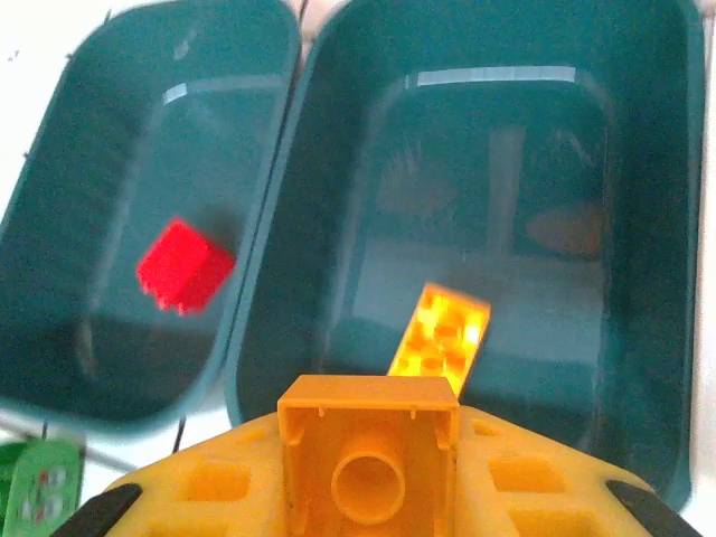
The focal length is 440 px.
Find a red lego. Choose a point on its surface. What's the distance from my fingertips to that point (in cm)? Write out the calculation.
Where the fingertips would meet: at (367, 436), depth ~ 9.3 cm
Red lego: at (185, 267), depth ~ 24.0 cm
Ahead = object depth - fingertip depth = 24.0 - 9.3 = 14.7 cm
Right of the fingertips ~ -9.6 cm
Down from the fingertips ~ -3.7 cm
Total distance = sqrt(ahead**2 + right**2 + down**2) = sqrt(14.7**2 + (-9.6)**2 + (-3.7)**2) = 17.9 cm
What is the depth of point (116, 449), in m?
0.260
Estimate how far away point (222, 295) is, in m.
0.264
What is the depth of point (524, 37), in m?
0.224
